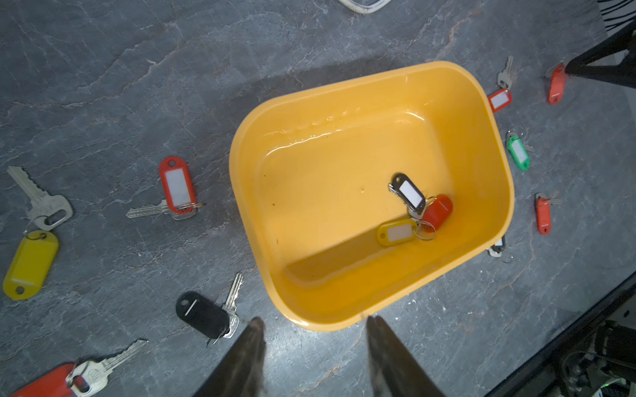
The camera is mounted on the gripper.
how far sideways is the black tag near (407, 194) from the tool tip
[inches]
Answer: Right by 4.1 inches
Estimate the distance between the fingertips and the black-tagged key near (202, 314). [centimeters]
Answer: 14.4 centimeters
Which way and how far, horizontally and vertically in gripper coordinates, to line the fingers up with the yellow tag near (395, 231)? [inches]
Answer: Right by 3.4 inches, then down by 2.0 inches
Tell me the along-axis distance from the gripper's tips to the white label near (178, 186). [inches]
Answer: 4.6 inches
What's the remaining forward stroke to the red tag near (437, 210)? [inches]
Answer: 6.4 inches
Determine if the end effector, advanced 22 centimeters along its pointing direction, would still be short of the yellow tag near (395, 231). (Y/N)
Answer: N
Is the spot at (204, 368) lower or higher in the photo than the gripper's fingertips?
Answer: Lower
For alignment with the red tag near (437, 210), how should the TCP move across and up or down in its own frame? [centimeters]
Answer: Right by 14.0 centimeters, then down by 3.8 centimeters
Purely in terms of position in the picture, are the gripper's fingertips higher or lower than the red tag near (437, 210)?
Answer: Lower
